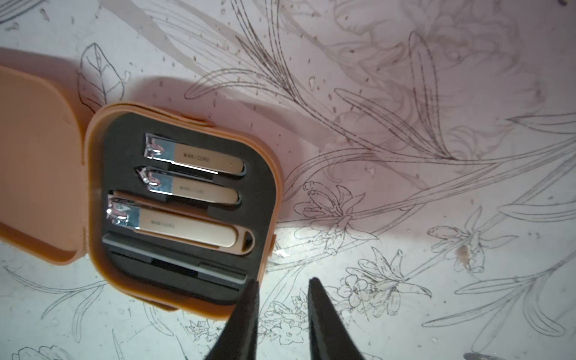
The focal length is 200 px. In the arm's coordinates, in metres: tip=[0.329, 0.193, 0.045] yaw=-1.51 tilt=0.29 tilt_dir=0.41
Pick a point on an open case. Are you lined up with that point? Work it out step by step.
Open case: pixel (275, 186)
Going straight down, the gripper lands at: (290, 250)
Gap right in the picture ≈ -0.007 m
Gap up in the picture ≈ 0.042 m
Picture right, in the arm's axes = (cos(yaw), sin(yaw)) = (cos(-1.51), sin(-1.51)) = (0.061, -0.998)
Picture up, in the arm's axes = (-sin(yaw), cos(yaw)) = (0.998, 0.061)
Move = gap right × picture right + gap up × picture up = -0.007 × (0.061, -0.998) + 0.042 × (0.998, 0.061) = (0.041, 0.010) m
Target = tip + move = (0.329, 0.193) + (0.041, 0.010) = (0.370, 0.203) m
Distance to move = √(0.041² + 0.010²) = 0.042 m
Lined up (within 0.02 m)? 0.042 ≥ 0.02, so no
